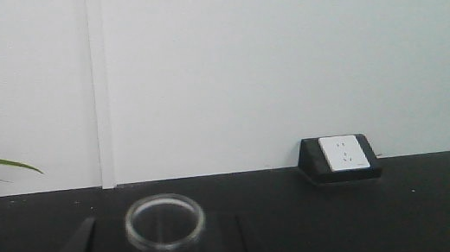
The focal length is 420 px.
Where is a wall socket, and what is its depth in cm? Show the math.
Location: (343, 152)
Opposite edges: (325, 154), (363, 150)
Size in pixels = √((363 − 325)² + (154 − 150)²) = 38 px
Physical size ≈ 8.5 cm
Depth = focal length × physical size / size in pixels = 420 × 8.5 / 38 = 93.9 cm
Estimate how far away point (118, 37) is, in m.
0.80
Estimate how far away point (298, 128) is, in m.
0.94
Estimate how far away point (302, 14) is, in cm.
84.4
